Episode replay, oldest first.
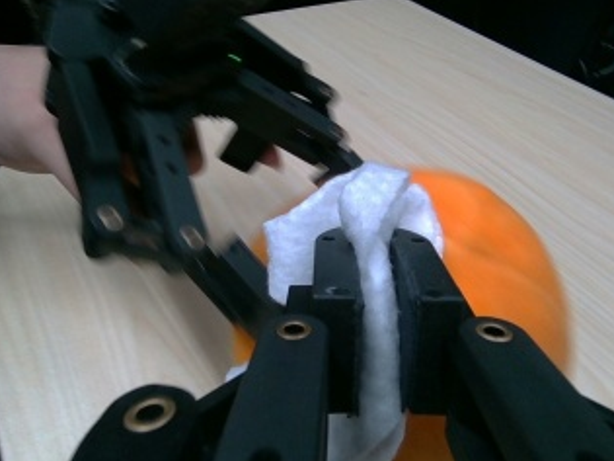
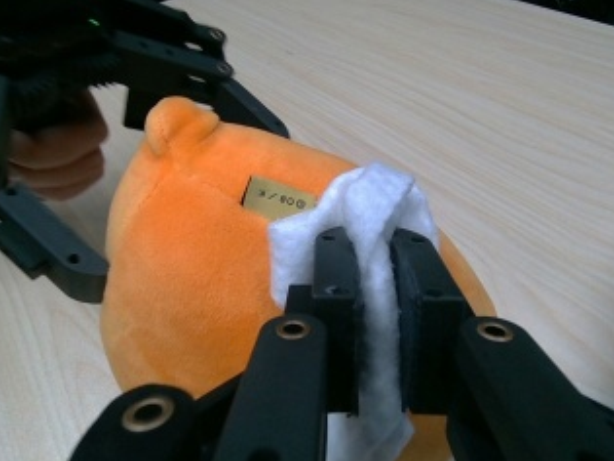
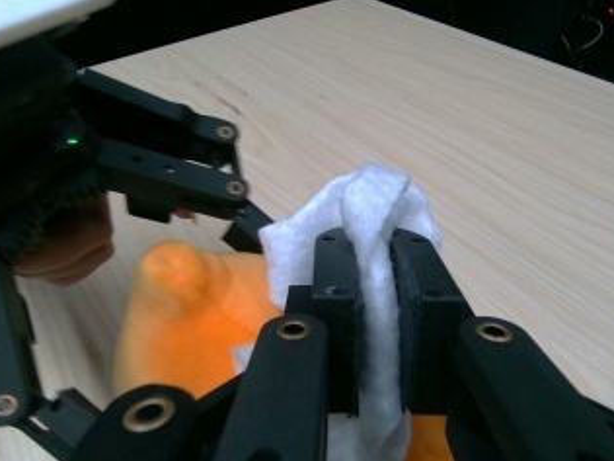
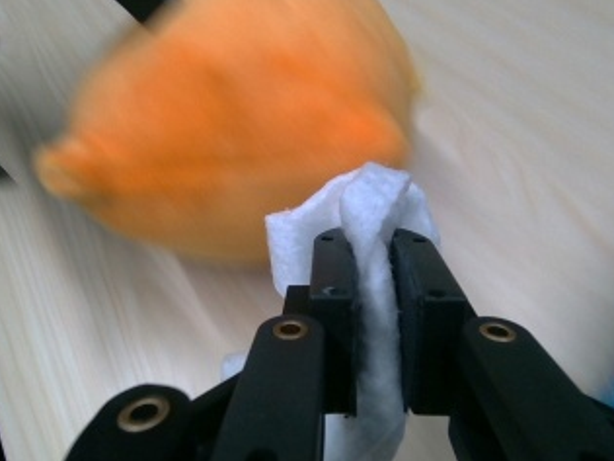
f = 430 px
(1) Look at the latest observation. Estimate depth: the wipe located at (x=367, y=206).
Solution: The wipe located at (x=367, y=206) lies at roughly 3.9 in from the camera.
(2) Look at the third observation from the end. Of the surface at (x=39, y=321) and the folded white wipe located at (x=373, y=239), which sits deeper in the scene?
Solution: Between the surface at (x=39, y=321) and the folded white wipe located at (x=373, y=239), the more distant from the lens is the surface at (x=39, y=321).
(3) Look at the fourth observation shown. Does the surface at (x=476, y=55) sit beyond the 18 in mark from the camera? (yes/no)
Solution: No.
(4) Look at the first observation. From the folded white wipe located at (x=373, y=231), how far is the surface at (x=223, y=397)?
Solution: Going straight from the folded white wipe located at (x=373, y=231) to the surface at (x=223, y=397) covers 1.8 in.
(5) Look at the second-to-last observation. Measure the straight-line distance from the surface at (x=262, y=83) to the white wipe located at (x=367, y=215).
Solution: A string stretched from the surface at (x=262, y=83) to the white wipe located at (x=367, y=215) would measure 15.2 in.
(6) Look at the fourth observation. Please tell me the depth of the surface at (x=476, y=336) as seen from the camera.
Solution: From the lens, the surface at (x=476, y=336) is about 2.6 in away.
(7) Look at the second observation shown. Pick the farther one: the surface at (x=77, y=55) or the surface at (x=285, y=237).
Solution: Of the surface at (x=77, y=55) and the surface at (x=285, y=237), the camera is farther from the surface at (x=77, y=55).
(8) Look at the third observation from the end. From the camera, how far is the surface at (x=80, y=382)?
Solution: Measured from the camera, the surface at (x=80, y=382) is 7.9 in away.
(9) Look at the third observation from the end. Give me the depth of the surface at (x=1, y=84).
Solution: The estimated depth of the surface at (x=1, y=84) from the camera is 5.9 in.
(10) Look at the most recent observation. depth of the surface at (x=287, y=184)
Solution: The distance from the camera to the surface at (x=287, y=184) is 4.9 in.
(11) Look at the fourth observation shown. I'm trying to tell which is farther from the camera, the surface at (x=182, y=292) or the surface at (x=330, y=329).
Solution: Between the surface at (x=330, y=329) and the surface at (x=182, y=292), the one that lies farther from the camera is the surface at (x=182, y=292).
